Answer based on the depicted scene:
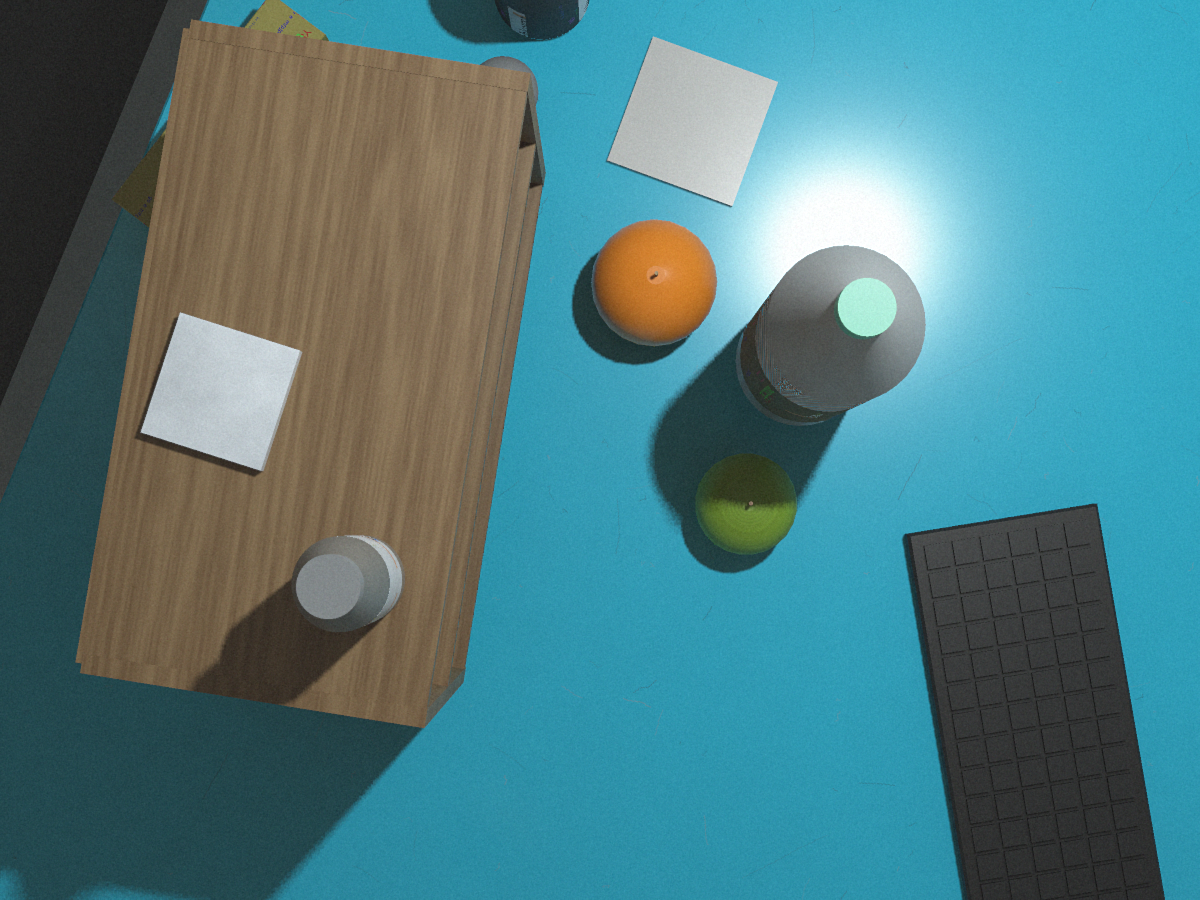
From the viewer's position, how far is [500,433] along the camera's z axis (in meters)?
1.229

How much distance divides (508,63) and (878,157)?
0.261 m

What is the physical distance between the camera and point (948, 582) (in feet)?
3.996

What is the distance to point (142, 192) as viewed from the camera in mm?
1206

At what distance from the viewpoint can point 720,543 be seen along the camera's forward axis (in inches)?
46.97

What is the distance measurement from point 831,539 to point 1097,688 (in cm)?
20.2

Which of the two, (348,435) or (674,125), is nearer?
(348,435)

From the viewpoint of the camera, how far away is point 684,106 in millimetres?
1244

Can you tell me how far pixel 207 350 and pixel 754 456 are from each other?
393 millimetres

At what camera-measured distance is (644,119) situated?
1.244m

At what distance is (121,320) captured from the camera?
4.075 feet

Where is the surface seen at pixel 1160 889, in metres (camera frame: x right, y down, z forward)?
(0.373, 0.293, 1.213)

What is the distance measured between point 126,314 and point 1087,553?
0.670 metres

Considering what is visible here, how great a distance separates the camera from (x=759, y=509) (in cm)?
117.5

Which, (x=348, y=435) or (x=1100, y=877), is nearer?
(x=348, y=435)

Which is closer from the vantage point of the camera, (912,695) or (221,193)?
(221,193)

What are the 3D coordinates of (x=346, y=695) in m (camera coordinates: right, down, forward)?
(-0.133, 0.129, 0.958)
